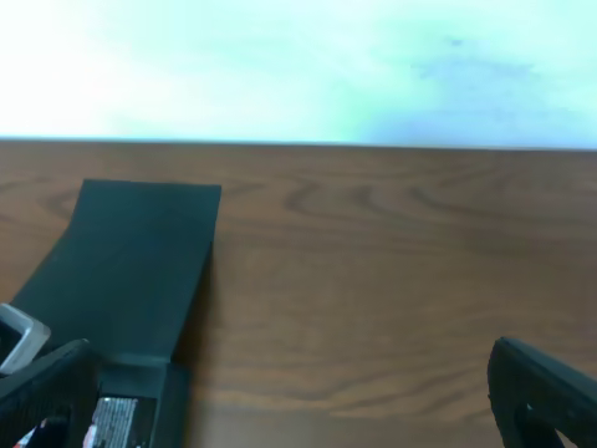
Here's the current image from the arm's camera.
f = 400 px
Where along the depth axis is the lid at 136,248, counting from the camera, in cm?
50.7 cm.

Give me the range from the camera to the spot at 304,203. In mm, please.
549 mm.

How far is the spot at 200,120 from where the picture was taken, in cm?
57.4 cm.

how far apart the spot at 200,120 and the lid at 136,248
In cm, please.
20.3 cm.

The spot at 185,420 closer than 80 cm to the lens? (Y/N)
Y.

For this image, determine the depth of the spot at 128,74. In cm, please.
50.9 cm.

